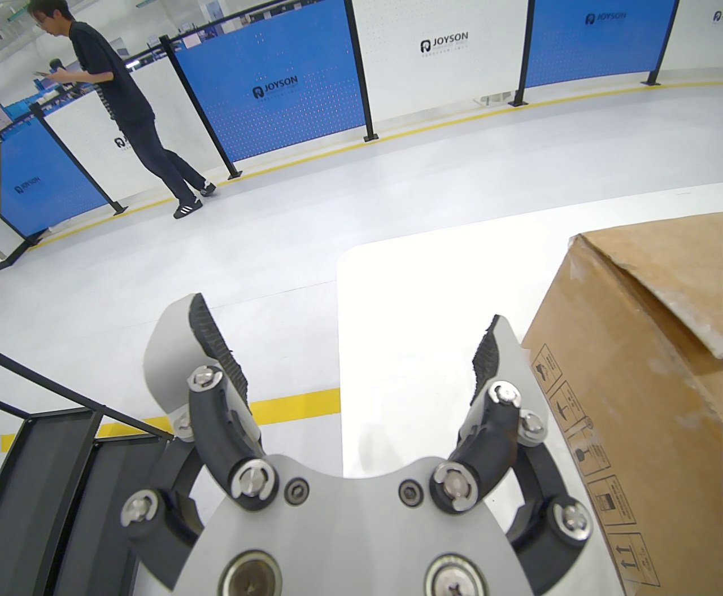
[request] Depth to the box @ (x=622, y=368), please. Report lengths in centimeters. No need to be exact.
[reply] 16 cm
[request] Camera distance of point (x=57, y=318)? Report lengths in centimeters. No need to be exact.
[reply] 176 cm
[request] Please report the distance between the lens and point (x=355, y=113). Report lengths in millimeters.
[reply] 2322 mm
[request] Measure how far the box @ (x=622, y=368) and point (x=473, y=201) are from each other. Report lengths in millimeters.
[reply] 1641 mm
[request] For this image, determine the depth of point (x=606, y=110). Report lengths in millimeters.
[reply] 2007 mm
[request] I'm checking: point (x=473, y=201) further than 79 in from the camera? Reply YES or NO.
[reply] NO
